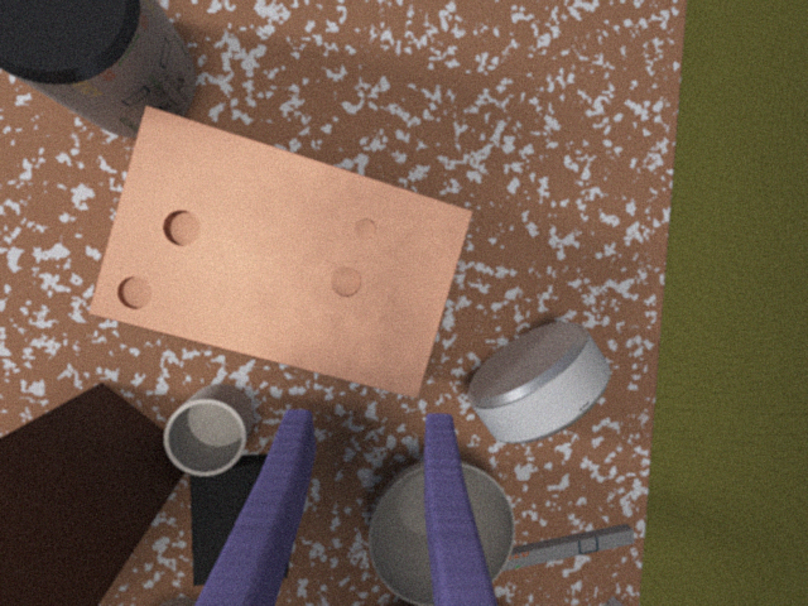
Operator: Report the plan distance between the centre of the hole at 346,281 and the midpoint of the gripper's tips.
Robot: Roughly 1.5 inches.
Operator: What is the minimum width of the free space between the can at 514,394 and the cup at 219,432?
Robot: Roughly 5.3 inches.
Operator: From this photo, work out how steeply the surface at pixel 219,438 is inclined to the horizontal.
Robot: Roughly 2 deg.
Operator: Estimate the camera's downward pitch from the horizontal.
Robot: Roughly 80 deg.
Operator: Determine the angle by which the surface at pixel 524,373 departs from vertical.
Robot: Roughly 0 deg.
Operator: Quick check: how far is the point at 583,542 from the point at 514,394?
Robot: Roughly 6.5 inches.
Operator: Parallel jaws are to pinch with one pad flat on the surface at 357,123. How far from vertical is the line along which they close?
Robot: Roughly 0 deg.
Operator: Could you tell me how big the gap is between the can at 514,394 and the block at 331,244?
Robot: Roughly 1.6 inches.
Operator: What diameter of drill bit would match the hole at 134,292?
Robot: Roughly 0.7 inches.
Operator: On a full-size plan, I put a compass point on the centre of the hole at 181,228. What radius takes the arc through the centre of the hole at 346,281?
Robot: Roughly 3.4 inches.
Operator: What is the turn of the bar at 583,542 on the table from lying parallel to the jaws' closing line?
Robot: Roughly 8 deg.
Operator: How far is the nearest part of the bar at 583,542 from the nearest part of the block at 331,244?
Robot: Roughly 5.8 inches.
